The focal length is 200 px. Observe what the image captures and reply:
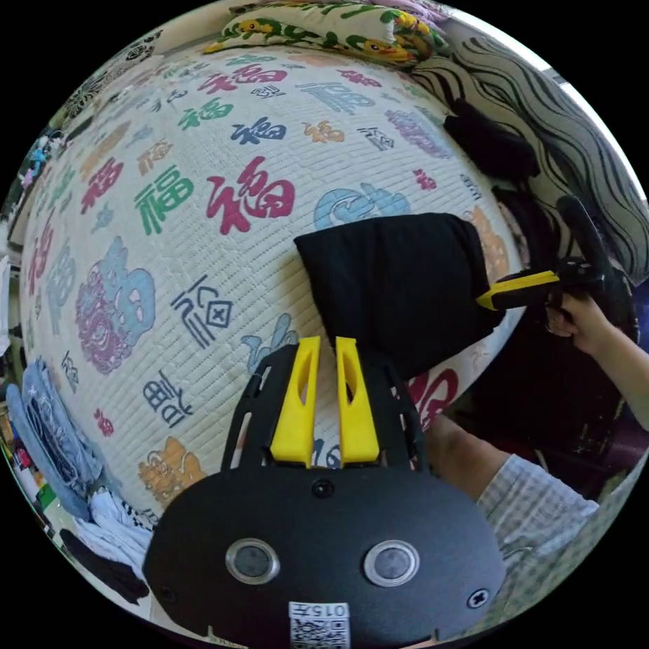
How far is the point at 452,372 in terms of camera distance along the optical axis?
260mm

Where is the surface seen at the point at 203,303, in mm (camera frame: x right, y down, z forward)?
(-137, -25, 199)

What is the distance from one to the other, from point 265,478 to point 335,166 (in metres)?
0.334

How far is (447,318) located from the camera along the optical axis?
215mm

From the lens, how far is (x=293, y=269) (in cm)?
21.9

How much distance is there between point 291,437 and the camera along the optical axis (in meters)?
0.064

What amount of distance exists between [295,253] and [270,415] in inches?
7.43

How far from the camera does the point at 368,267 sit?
202 mm

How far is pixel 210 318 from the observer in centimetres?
20.1

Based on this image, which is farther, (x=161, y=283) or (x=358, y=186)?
(x=358, y=186)

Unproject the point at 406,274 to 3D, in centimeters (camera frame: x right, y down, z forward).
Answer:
(9.1, -5.6, 20.3)

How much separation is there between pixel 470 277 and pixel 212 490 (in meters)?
0.317

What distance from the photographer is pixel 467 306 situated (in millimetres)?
221

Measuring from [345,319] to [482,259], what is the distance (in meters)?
0.222

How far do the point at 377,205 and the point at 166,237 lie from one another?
0.285 m

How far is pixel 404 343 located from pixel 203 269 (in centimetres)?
24.5

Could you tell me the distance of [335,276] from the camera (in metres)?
0.196

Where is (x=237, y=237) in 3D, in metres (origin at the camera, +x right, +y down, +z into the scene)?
(-0.101, -0.102, 0.205)

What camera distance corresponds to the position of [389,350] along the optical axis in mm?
204
